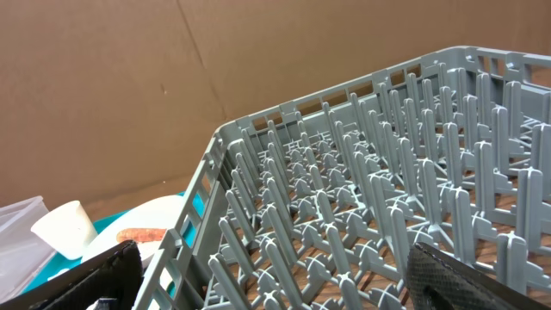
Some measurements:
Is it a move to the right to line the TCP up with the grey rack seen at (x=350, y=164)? Yep.
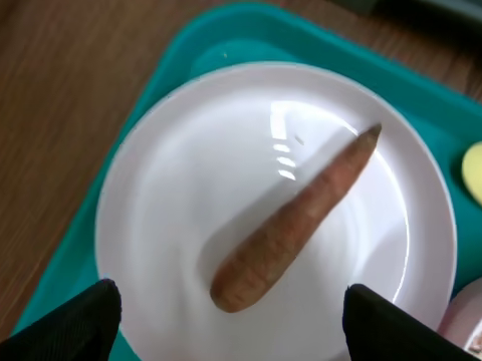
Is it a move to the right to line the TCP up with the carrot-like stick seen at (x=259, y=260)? Yep.
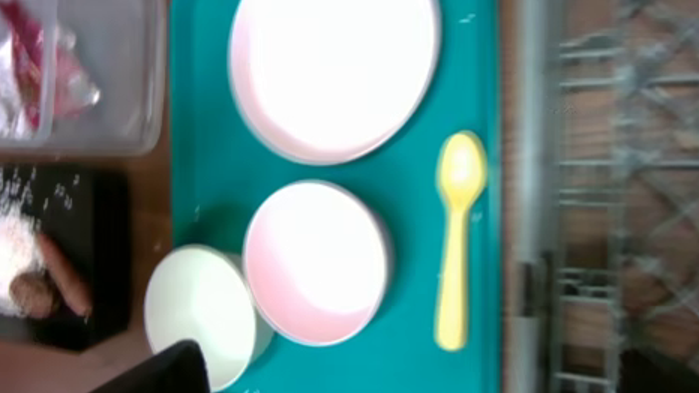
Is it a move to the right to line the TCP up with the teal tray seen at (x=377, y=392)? Nope.
